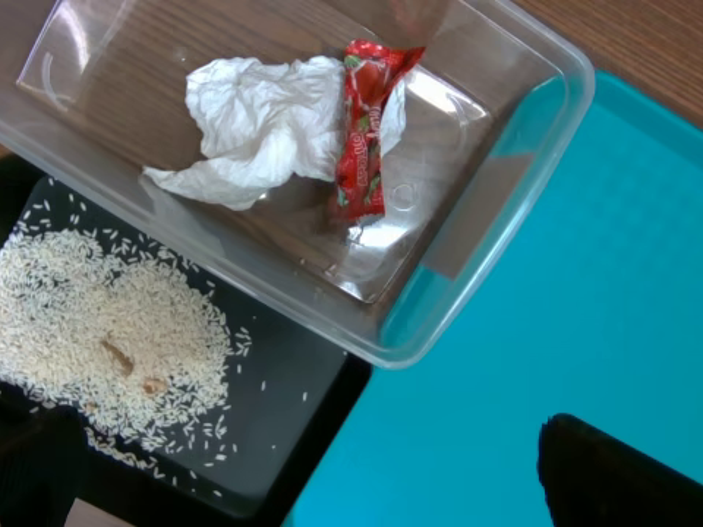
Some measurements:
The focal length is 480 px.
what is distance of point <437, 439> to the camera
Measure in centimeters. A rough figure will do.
around 36cm
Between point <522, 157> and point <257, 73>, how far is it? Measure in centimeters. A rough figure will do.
around 17cm
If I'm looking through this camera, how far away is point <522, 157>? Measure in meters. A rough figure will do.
around 0.27m
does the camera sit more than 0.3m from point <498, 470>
yes
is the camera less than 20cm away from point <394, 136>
no
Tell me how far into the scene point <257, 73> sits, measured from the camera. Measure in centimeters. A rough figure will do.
around 30cm
